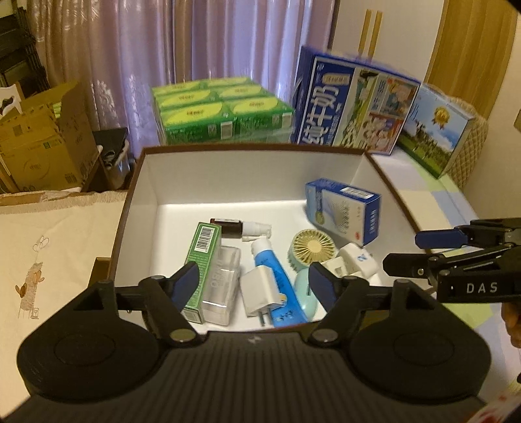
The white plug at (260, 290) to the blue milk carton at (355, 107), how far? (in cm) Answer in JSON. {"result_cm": 43.2}
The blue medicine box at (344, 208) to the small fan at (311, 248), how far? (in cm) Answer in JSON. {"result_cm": 7.2}
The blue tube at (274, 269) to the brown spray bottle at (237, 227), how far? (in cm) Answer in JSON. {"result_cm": 8.7}
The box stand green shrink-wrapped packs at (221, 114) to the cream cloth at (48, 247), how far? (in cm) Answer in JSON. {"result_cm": 71.6}
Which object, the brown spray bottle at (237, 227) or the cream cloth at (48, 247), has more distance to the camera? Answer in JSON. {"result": "cream cloth"}
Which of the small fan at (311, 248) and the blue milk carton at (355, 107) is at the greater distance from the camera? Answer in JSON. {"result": "blue milk carton"}
